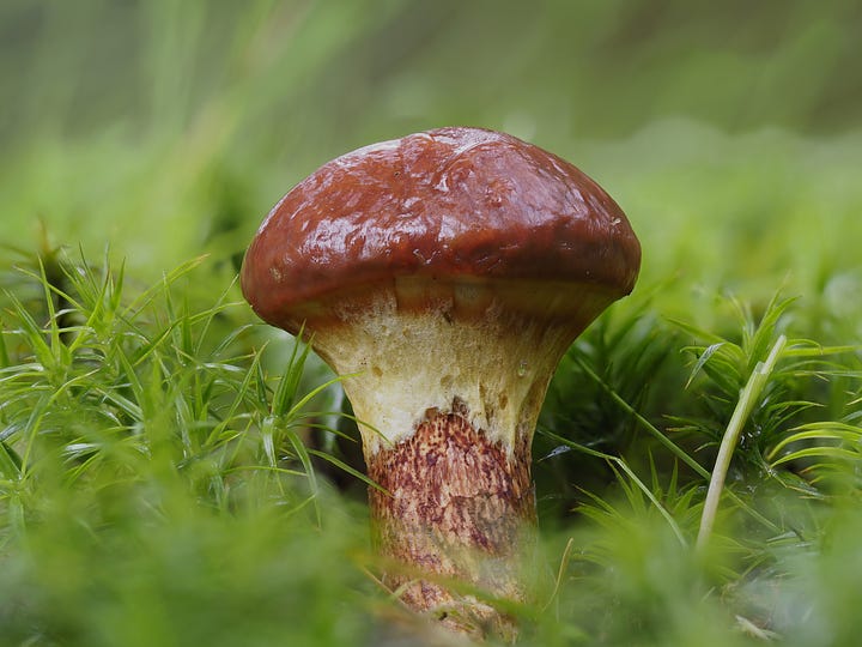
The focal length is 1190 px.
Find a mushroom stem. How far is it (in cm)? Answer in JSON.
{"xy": [451, 441], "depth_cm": 17.0}
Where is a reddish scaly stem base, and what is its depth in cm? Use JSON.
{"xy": [454, 521], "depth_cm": 16.6}
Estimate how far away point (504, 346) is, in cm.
17.0
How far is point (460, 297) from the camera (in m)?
0.163
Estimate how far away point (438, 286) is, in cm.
16.1
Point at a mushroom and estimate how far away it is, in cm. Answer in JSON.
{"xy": [447, 337], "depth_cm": 16.7}
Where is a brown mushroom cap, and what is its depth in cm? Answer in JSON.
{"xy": [439, 224], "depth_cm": 15.4}
